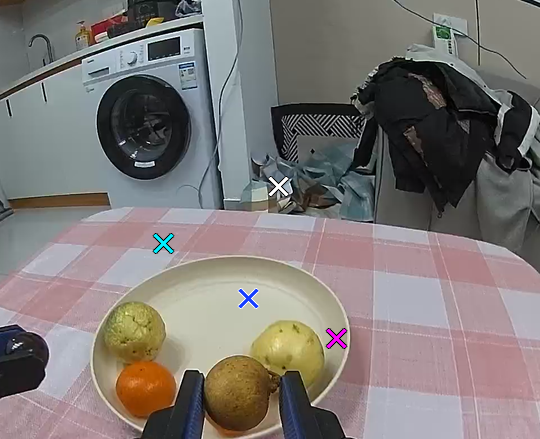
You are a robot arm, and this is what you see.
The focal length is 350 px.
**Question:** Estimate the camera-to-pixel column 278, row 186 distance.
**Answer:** 141.2 centimetres.

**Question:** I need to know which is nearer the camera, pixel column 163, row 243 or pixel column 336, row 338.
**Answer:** Pixel column 336, row 338.

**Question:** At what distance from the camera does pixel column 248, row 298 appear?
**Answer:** 29.5 centimetres.

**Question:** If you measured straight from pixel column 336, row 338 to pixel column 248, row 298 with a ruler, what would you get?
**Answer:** 9.4 centimetres.

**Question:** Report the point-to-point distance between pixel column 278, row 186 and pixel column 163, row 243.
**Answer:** 102.8 centimetres.

